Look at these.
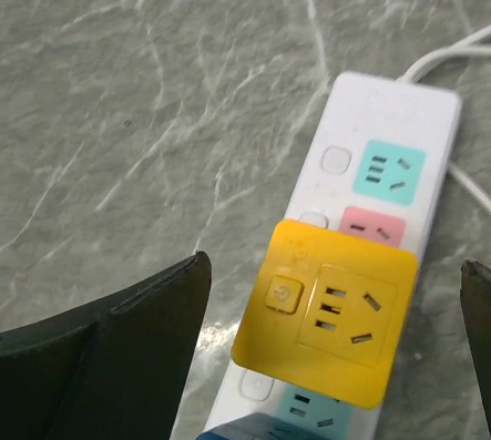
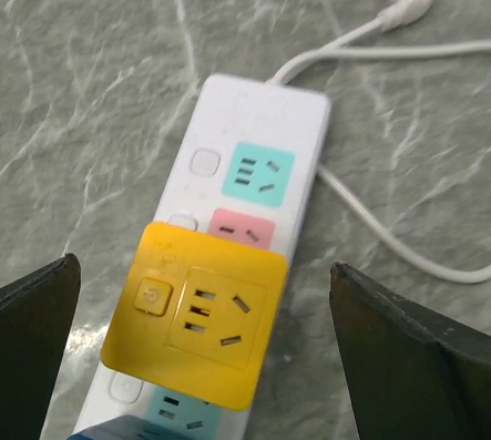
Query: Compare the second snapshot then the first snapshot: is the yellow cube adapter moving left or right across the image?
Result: right
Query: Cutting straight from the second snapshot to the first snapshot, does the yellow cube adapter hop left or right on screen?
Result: right
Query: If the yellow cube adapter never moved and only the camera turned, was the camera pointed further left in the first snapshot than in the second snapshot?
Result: yes
